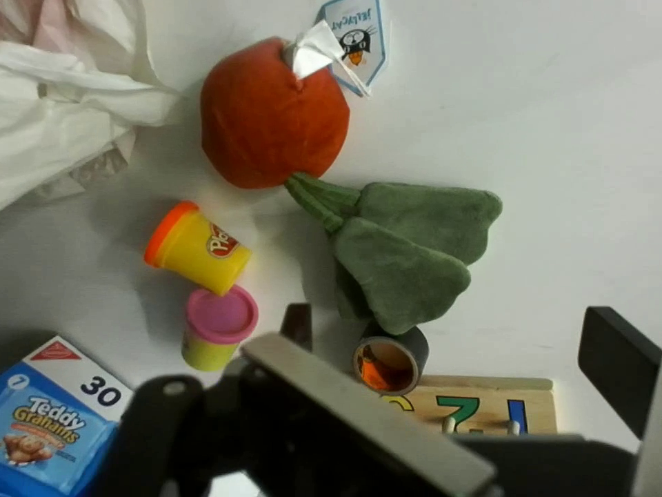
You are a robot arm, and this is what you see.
(1) Kindly provide the distance between the pink lid seen at (x=223, y=324) and the paper tag seen at (x=357, y=41).
Solution: 203 millimeters
(2) How far apart, point to point, are the point at (x=225, y=33) and the orange lid seen at (x=169, y=232)?
Solution: 126 millimeters
(3) how far between the dark tape roll seen at (x=392, y=362) and the crumpled white plastic bag seen at (x=12, y=131)
Solution: 255 millimeters
(4) Range to the point at (x=523, y=125)?
Solution: 262 millimeters
(5) How far off is the paper tag seen at (x=357, y=41) from whoever took this picture?
Solution: 268 millimeters
(6) Which is further off, the plush radish seen at (x=274, y=117) or the pink lid seen at (x=223, y=324)?
Solution: The pink lid
(7) What depth would a depth sensor at the camera report for the crumpled white plastic bag seen at (x=12, y=131)?
Solution: 231 millimeters
(8) Depth of the orange lid seen at (x=169, y=232) from the viewer?
Solution: 325 millimeters
